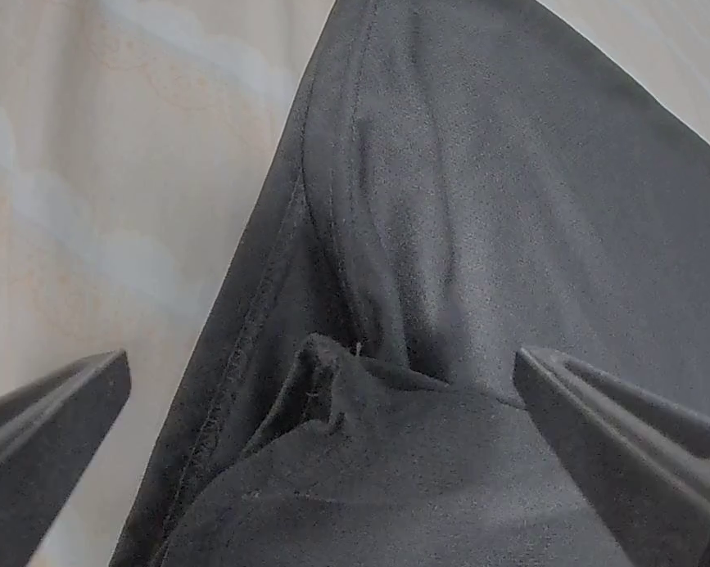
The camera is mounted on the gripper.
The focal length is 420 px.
<question>Compare the depth of point (661,217) and point (487,388); which is closer to the camera? Tell me briefly.</question>
<answer>Between point (661,217) and point (487,388), the lens is nearest to point (487,388).</answer>
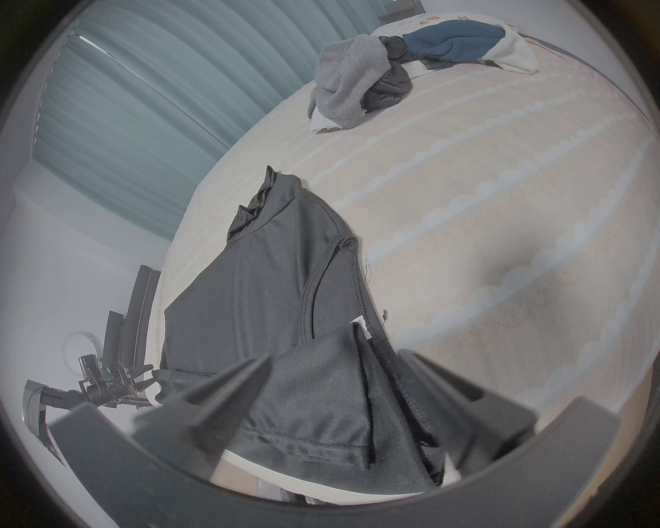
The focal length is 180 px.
<question>Compare the depth of point (455,271) and point (255,317); which is closer to the camera? Tell me briefly.</question>
<answer>Between point (455,271) and point (255,317), the lens is nearest to point (455,271).</answer>
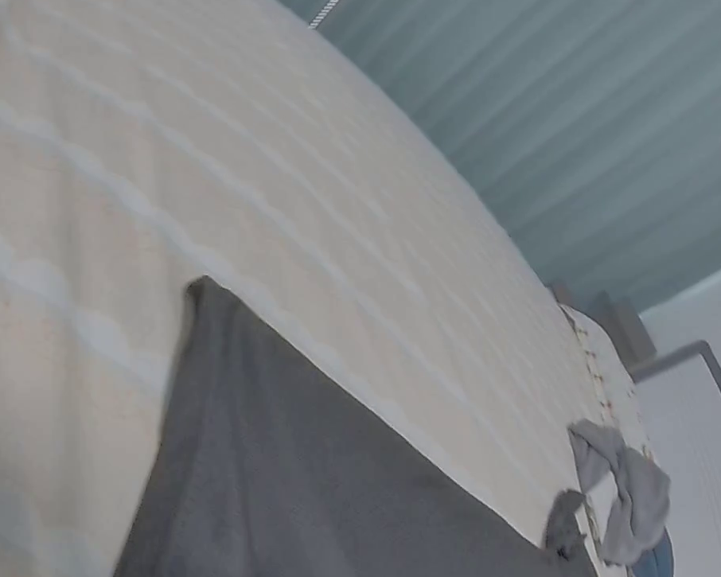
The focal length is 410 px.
<question>Compare the depth of point (0,60) and point (420,114); which is closer to the camera? Tell me briefly.</question>
<answer>Between point (0,60) and point (420,114), the lens is nearest to point (0,60).</answer>
